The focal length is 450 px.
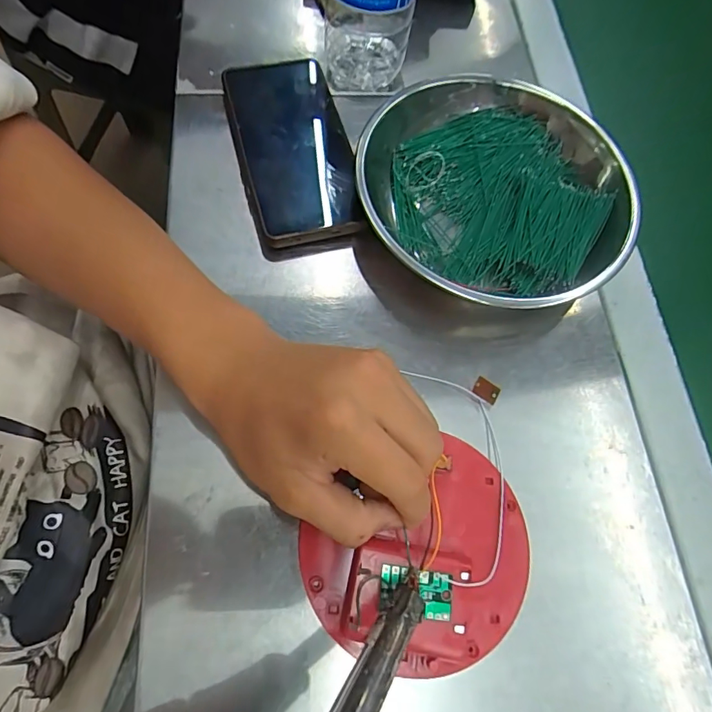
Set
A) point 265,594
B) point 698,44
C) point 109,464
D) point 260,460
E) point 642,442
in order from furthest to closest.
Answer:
1. point 698,44
2. point 265,594
3. point 109,464
4. point 642,442
5. point 260,460

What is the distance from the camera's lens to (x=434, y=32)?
45.9 cm

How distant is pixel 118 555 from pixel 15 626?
0.065 meters

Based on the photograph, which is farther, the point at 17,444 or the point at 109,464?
the point at 109,464

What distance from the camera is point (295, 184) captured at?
0.316 m

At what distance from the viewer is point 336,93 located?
37.2cm

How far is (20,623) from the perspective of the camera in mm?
280

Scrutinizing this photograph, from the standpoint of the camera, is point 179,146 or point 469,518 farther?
point 179,146

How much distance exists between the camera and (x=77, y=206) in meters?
0.259

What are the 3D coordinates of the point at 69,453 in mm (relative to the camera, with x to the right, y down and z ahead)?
(-200, 68, 315)

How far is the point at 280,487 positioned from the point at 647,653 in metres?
0.217

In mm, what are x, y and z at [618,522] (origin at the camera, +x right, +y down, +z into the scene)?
(154, 97, 265)

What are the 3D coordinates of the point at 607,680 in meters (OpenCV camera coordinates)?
(0.131, 0.169, 0.235)

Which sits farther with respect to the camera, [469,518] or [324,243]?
[324,243]

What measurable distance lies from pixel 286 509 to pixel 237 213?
8.37 inches

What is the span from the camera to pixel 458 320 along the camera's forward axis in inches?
13.39

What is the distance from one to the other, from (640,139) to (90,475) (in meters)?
1.089

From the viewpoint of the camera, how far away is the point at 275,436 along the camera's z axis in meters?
0.196

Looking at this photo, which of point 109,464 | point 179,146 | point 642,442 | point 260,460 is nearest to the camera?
point 260,460

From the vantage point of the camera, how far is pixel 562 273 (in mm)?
304

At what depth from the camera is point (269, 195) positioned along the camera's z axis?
31.2 cm
